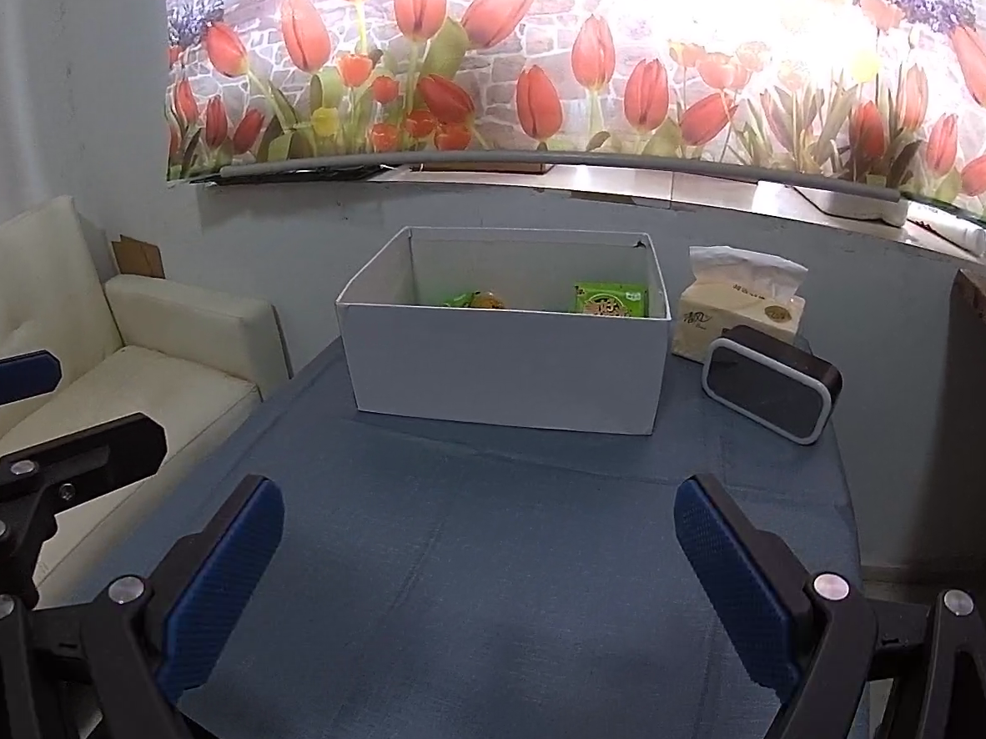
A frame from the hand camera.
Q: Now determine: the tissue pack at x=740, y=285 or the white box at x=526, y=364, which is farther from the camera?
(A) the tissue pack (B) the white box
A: A
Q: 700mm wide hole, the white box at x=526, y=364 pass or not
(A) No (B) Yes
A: B
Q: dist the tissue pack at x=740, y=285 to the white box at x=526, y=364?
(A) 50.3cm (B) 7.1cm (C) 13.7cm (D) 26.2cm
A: D
